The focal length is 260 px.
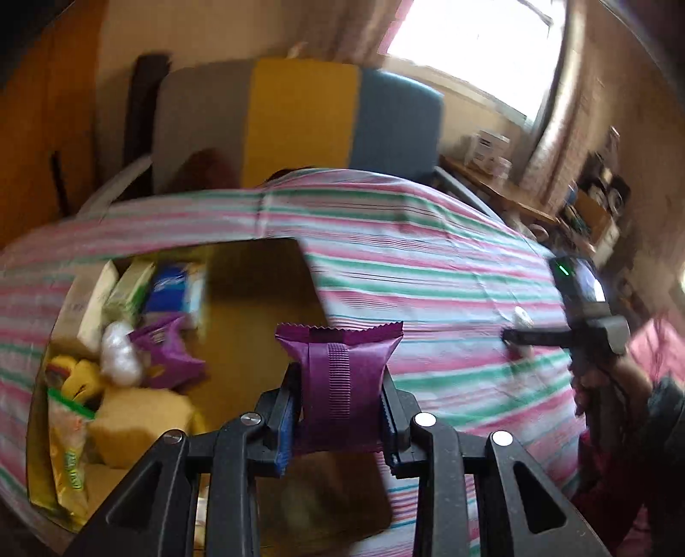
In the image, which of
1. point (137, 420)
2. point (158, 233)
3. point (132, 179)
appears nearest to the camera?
point (137, 420)

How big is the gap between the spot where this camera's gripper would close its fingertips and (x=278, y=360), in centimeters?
11.5

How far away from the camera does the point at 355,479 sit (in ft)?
0.54

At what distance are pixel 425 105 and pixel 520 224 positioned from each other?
66.6 centimetres

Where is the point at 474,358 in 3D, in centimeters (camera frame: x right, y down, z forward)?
(16.1, 6.9, 27.5)

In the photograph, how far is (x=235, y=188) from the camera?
0.76 metres

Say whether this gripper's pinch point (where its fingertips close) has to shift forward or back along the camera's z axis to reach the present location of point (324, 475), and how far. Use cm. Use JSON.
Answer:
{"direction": "forward", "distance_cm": 3.5}

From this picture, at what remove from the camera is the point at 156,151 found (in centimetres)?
68.8

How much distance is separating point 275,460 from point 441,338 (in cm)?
26.4

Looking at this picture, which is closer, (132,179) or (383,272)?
(383,272)

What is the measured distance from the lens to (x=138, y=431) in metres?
0.11

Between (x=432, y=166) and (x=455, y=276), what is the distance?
0.75 meters

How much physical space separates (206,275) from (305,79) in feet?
2.72

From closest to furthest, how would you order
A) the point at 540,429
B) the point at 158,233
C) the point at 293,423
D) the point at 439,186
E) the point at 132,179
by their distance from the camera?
1. the point at 293,423
2. the point at 540,429
3. the point at 158,233
4. the point at 132,179
5. the point at 439,186

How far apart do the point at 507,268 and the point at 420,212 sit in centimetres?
21.2

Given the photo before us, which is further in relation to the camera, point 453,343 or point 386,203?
point 386,203

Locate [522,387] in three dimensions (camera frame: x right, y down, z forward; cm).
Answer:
(22.6, 10.7, 25.2)

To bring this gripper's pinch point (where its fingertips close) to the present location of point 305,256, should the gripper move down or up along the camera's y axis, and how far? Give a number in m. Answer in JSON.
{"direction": "up", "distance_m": 0.078}

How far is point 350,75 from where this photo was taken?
67.7 cm

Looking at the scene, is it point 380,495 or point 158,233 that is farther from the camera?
point 158,233

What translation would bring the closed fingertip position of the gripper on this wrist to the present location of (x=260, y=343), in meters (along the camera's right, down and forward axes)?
(-0.072, 0.006, 0.109)

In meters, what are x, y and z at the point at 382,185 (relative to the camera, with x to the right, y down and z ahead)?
(0.087, -0.217, 0.462)

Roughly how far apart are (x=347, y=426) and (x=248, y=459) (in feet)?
0.13

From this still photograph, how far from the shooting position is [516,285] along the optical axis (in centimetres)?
41.3

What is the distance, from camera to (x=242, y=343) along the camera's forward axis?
23.6cm

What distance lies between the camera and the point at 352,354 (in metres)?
0.10

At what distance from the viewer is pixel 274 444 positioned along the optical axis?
68mm
